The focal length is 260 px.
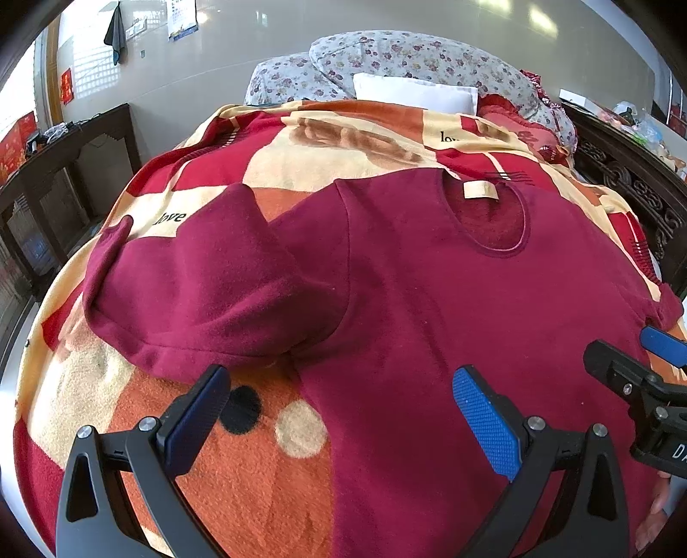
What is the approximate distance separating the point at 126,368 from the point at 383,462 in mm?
186

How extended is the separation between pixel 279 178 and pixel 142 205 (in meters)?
0.22

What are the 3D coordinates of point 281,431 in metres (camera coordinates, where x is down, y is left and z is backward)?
(0.084, 0.035, -0.136)

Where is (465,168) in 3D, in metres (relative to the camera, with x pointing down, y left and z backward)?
(-0.175, -0.179, -0.323)

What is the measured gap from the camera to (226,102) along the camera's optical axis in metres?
0.97

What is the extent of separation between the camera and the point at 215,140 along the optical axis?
40.1 cm

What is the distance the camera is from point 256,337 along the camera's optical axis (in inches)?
5.18

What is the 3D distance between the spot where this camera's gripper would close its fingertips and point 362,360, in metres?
0.03

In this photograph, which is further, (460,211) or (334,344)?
(460,211)

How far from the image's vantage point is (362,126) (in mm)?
376

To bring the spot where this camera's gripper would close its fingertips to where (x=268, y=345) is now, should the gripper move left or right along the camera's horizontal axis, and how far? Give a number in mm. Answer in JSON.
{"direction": "left", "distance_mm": 39}

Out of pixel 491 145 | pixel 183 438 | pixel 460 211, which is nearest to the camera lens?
pixel 183 438

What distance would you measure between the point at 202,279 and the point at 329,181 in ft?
0.58

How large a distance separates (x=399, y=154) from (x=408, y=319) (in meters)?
0.25

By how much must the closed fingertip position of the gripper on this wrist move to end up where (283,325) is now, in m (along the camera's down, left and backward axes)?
(-0.015, 0.032, -0.010)

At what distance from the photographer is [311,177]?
0.27m

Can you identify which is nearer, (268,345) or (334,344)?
(268,345)

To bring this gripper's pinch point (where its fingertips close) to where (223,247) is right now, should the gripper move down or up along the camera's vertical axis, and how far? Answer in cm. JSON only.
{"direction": "up", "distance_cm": 5.9}

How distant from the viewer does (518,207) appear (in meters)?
0.23

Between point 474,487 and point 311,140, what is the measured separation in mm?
415

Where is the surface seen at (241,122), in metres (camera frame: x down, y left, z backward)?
(-0.324, 0.194, -0.413)

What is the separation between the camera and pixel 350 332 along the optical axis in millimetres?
168

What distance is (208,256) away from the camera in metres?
0.14

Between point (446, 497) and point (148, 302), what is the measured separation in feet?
0.78

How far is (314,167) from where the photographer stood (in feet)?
0.89

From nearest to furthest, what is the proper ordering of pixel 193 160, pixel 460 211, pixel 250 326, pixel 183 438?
pixel 183 438
pixel 250 326
pixel 460 211
pixel 193 160
